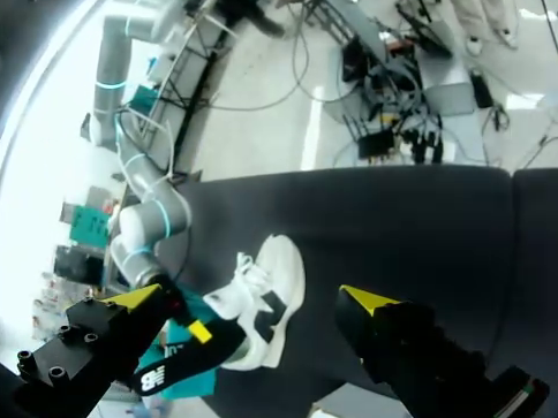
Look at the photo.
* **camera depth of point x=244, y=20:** 327 cm
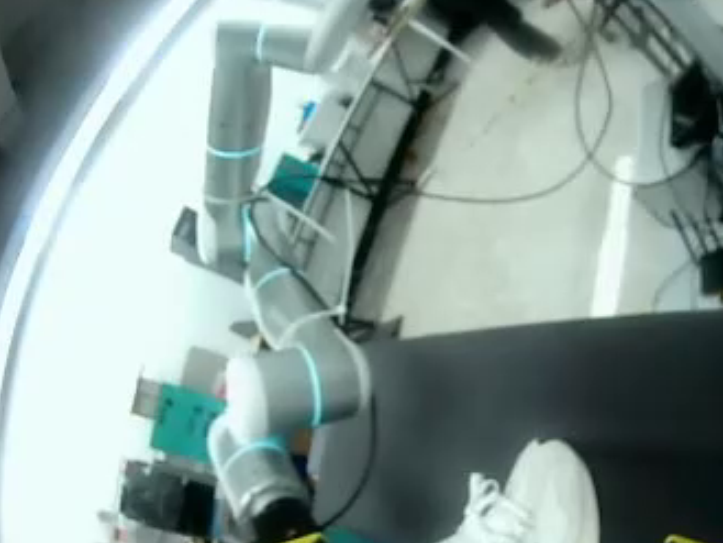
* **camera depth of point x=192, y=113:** 329 cm
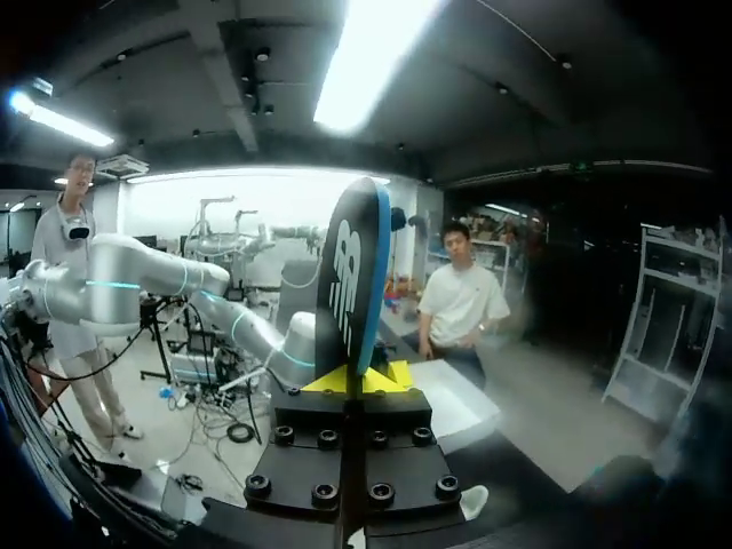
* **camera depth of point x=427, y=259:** 519 cm
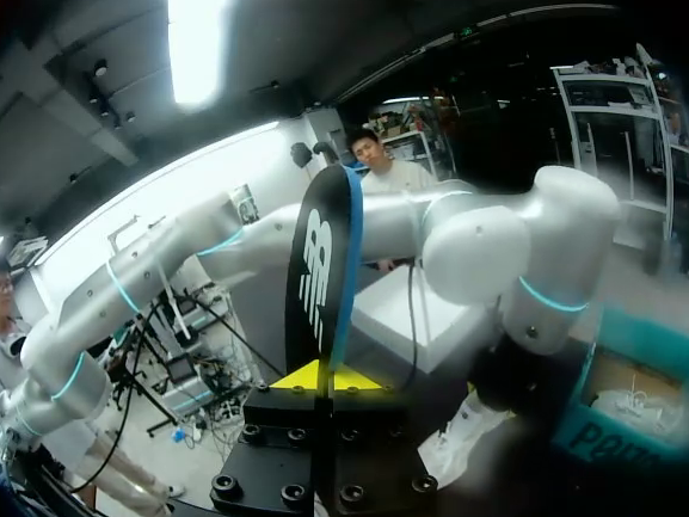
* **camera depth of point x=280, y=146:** 457 cm
